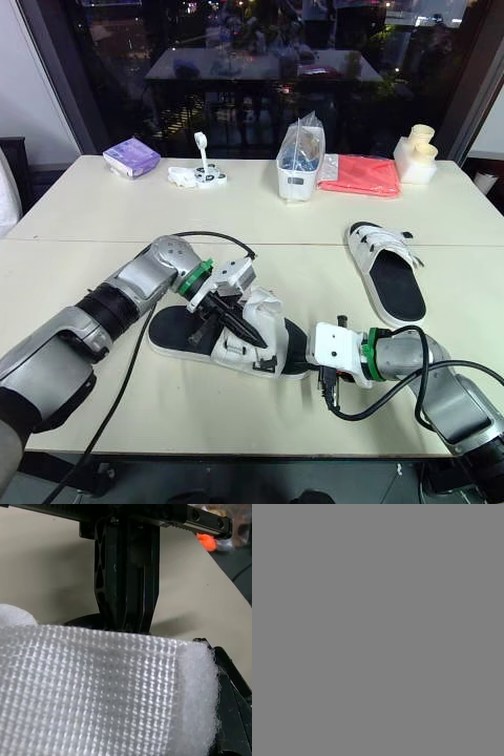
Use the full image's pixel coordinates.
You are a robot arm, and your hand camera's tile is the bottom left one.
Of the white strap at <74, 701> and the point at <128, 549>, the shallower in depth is the white strap at <74, 701>.
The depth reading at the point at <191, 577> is 22.8cm.
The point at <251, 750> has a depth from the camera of 5.7cm.
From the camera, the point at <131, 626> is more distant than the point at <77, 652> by 8.0cm.
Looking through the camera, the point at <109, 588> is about 13.4cm away.
